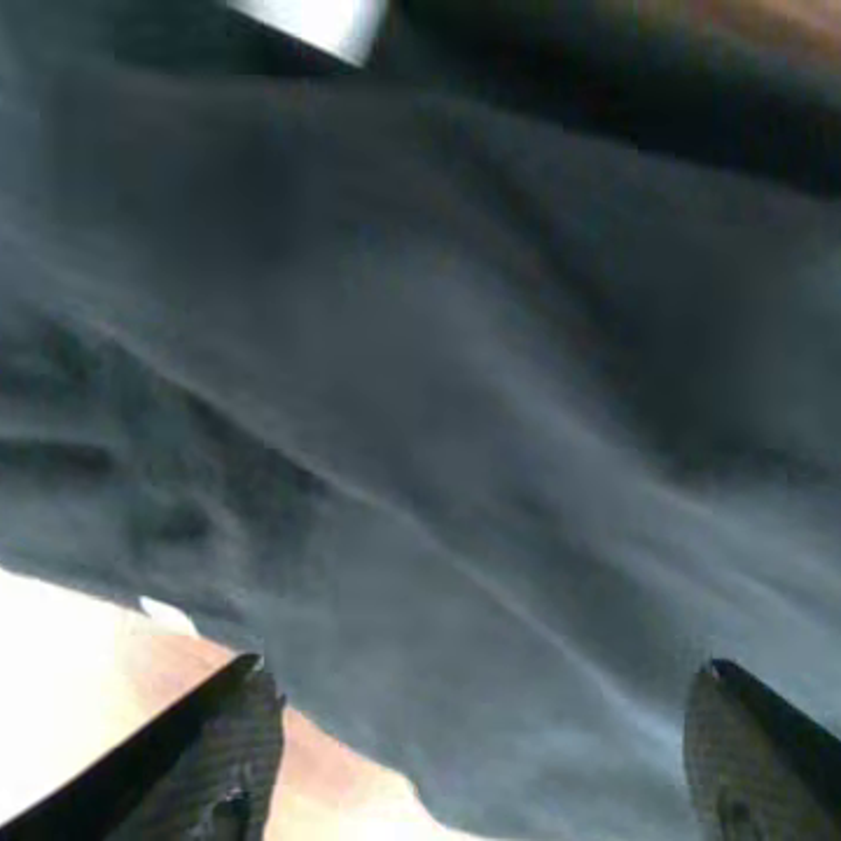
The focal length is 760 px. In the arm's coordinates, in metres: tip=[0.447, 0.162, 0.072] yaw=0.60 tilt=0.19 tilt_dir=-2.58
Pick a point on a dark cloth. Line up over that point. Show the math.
Dark cloth: pixel (552, 365)
Spot straight below the gripper: (548, 451)
Gap right in the picture ≈ 0.001 m
Gap up in the picture ≈ 0.020 m
Picture right, in the arm's axes = (cos(yaw), sin(yaw)) = (cos(0.60), sin(0.60)) = (0.825, 0.565)
Picture up, in the arm's axes = (-sin(yaw), cos(yaw)) = (-0.565, 0.825)
Move = gap right × picture right + gap up × picture up = 0.001 × (0.825, 0.565) + 0.020 × (-0.565, 0.825) = (-0.010, 0.017) m
Target = tip + move = (0.447, 0.162) + (-0.010, 0.017) = (0.437, 0.179) m
Length of the move = √((-0.010)² + 0.017²) = 0.01972 m
Lined up before the move (within 0.02 m)? 0.01972 < 0.02, so yes
